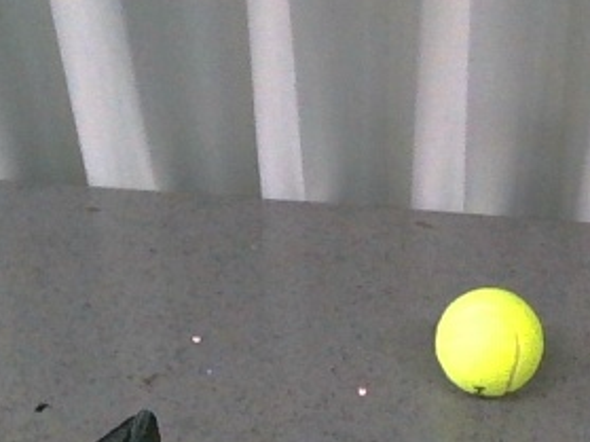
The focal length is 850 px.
Input: Range to the spot at 451,79 (centimeters)?
Output: 66.5 cm
Input: Is it the spot at 371,28 or the spot at 506,356 that's closer to the camera?
Output: the spot at 506,356
Input: Between the spot at 335,13 and the spot at 157,127, what's the distance (centimeters)?
Output: 18.8 cm
Input: What's the range from the camera to the spot at 485,411 (centimeters)?
Output: 50.2 cm
